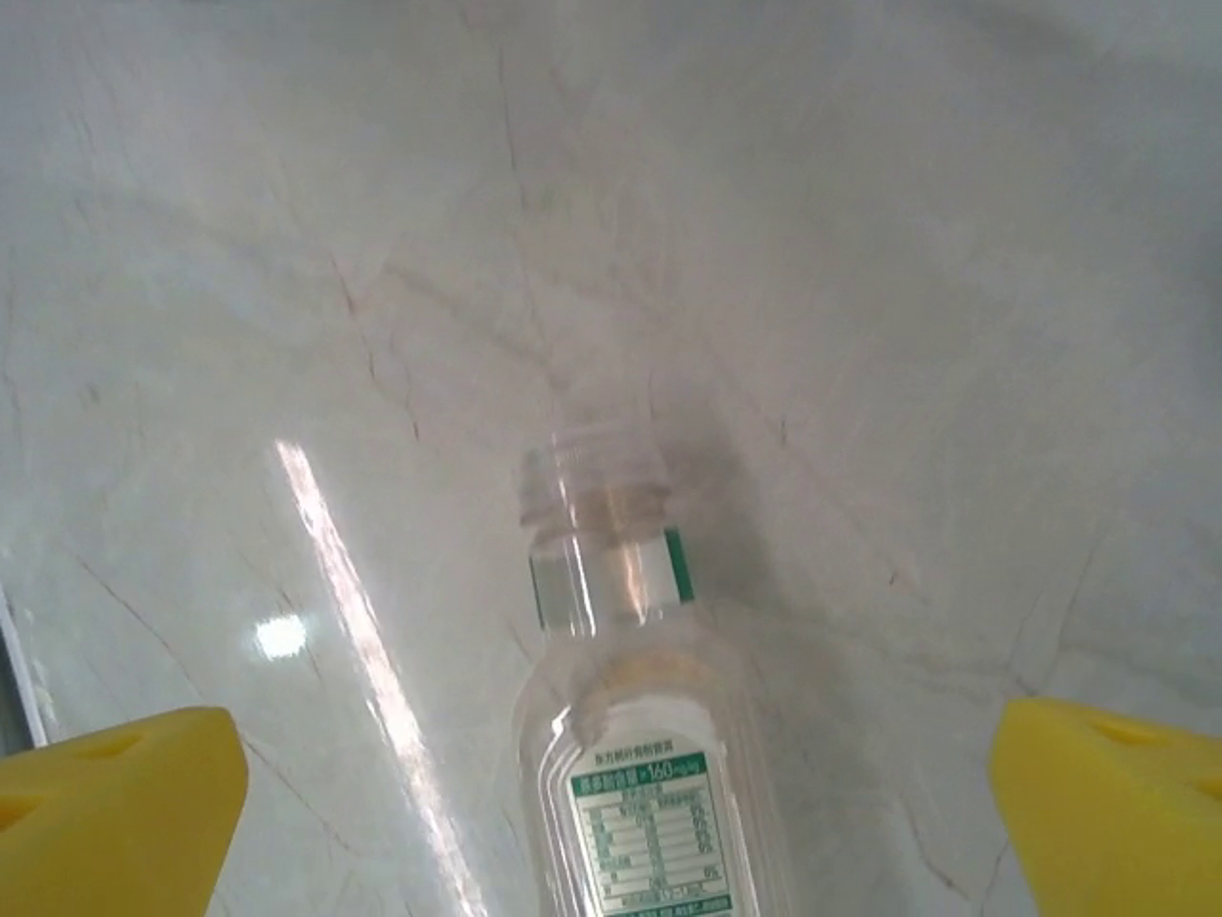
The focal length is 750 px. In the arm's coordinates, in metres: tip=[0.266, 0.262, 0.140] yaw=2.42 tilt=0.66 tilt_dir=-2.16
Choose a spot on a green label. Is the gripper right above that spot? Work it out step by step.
Green label: pixel (640, 765)
Where the gripper would land: (649, 682)
Offset right in the image ≈ -0.002 m
Offset up in the image ≈ -0.015 m
Image right, in the arm's axes = (cos(yaw), sin(yaw)) = (cos(2.42), sin(2.42)) = (-0.751, 0.661)
Image up, in the arm's axes = (-sin(yaw), cos(yaw)) = (-0.661, -0.751)
Move = offset right × image right + offset up × image up = -0.002 × (-0.751, 0.661) + (-0.015) × (-0.661, -0.751) = (0.011, 0.010) m
New position = tip + move = (0.266, 0.262) + (0.011, 0.010) = (0.277, 0.272) m
Distance to move = √(0.011² + 0.010²) = 0.015 m
Lined up (within 0.02 m)? 0.015 < 0.02, so yes
